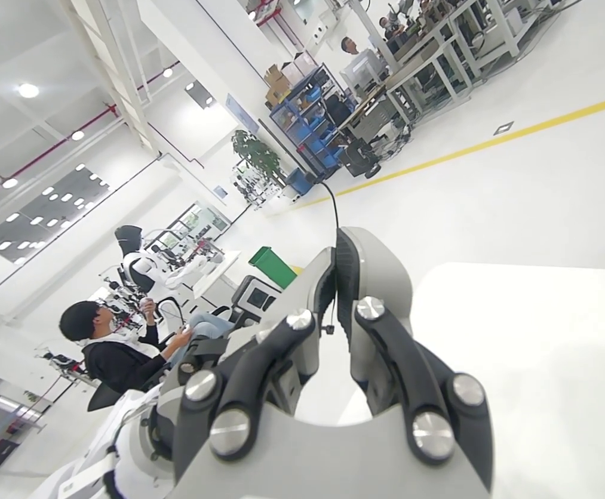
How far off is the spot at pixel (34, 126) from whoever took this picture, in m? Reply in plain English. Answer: The depth of the spot at pixel (34, 126) is 4.952 meters.
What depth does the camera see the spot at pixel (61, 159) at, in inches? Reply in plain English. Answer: The z-distance from the camera to the spot at pixel (61, 159) is 219.5 inches.
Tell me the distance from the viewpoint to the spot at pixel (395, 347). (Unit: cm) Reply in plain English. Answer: The z-distance from the camera to the spot at pixel (395, 347) is 7.3 centimeters.
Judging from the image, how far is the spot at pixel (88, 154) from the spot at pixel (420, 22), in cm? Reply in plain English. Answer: Between the spot at pixel (88, 154) and the spot at pixel (420, 22), the distance is 632.7 centimeters.
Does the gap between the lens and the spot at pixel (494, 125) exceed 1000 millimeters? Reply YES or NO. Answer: YES
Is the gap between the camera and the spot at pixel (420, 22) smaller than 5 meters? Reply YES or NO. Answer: YES
